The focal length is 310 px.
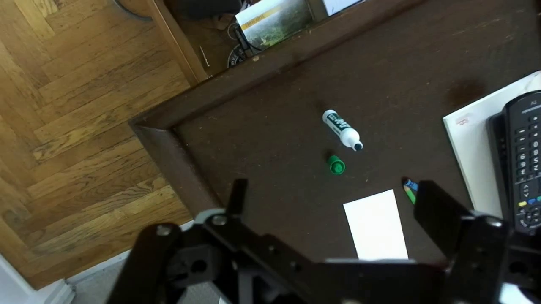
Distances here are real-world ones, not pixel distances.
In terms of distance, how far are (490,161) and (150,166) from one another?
1019 millimetres

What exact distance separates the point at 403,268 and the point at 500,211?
1.449ft

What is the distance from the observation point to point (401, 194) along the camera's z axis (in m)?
0.423

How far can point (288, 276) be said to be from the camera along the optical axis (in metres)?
0.081

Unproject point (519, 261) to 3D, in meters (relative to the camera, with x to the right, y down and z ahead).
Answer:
(0.089, 0.040, 0.113)

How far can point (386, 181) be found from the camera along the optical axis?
1.364ft

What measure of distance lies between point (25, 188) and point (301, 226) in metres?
1.172

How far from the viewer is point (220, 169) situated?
0.399m

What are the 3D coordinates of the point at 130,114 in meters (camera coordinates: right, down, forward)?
(-0.479, -0.131, 1.046)

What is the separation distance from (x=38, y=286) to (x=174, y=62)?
43.84 inches

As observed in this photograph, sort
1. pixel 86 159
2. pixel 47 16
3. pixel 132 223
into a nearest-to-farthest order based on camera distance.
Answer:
pixel 47 16 → pixel 86 159 → pixel 132 223

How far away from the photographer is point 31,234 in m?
1.203

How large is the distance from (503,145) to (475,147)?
32mm

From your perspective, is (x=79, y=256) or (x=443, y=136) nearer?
(x=443, y=136)

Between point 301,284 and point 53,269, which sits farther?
point 53,269

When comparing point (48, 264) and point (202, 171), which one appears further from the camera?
point (48, 264)

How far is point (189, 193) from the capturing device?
0.380m

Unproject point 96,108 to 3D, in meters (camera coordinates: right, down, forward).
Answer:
(-0.587, -0.148, 1.036)

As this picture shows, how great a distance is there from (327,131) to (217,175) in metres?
0.152

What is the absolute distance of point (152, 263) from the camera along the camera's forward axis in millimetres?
91

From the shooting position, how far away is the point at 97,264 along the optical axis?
126.3 centimetres

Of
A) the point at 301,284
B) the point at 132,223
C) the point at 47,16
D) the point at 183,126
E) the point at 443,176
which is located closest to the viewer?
the point at 301,284

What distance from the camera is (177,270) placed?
4.06 inches
